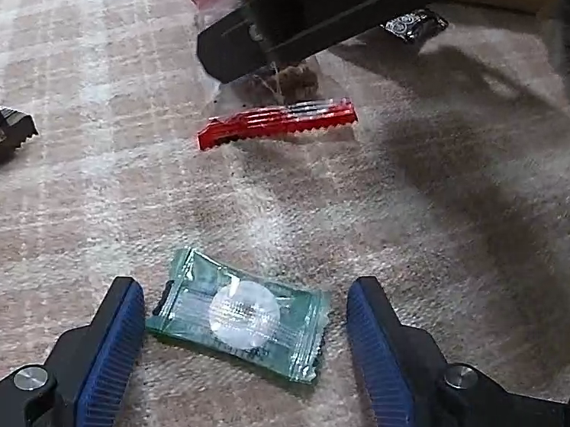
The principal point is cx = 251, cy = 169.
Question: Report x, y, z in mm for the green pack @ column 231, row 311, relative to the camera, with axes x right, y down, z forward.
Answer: [-4, 37, 117]

